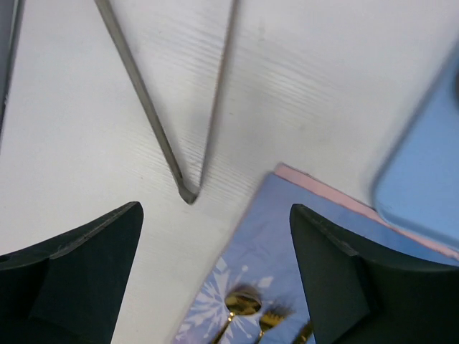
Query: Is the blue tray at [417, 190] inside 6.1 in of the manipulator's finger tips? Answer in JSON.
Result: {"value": false}
